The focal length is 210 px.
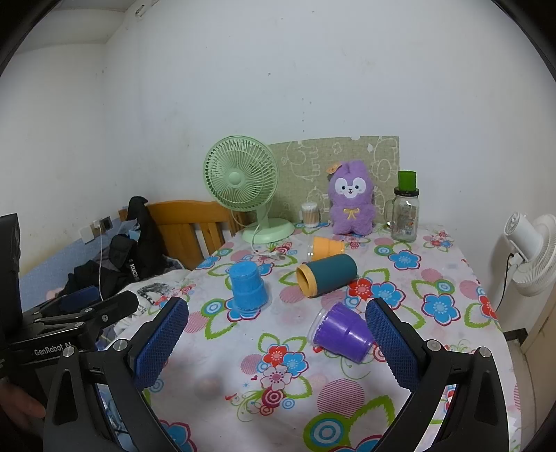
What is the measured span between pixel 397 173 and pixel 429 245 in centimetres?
24.6

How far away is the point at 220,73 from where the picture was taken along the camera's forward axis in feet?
2.00

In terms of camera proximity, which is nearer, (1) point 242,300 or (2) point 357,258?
(1) point 242,300

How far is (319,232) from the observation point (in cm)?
65.7

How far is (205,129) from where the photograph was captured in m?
0.73

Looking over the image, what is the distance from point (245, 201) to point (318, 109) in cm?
37.3

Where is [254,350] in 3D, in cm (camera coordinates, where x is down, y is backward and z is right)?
(17.2, -29.6, -3.4)

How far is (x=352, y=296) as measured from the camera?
1.223 feet

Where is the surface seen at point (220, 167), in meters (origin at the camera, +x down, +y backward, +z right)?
(-0.193, -0.544, -0.151)

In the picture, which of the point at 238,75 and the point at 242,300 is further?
the point at 238,75

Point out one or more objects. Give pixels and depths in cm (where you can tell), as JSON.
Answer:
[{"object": "dark green cup", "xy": [328, 274], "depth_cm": 37.7}, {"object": "purple cup", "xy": [342, 331], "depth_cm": 24.0}, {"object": "table", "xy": [462, 264]}, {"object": "blue cup", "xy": [247, 285], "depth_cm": 36.0}, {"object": "orange cup", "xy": [327, 248], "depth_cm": 44.9}]

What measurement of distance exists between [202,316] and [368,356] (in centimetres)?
30.6

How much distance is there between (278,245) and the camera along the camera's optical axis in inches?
24.52

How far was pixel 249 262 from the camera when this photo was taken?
38.9 cm

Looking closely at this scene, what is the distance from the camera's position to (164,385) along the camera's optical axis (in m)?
0.23

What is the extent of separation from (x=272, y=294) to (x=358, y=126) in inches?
21.33

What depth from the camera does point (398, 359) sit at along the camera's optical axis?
6.9cm

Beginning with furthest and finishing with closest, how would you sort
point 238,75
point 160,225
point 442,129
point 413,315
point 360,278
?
point 160,225 > point 238,75 > point 442,129 > point 360,278 > point 413,315
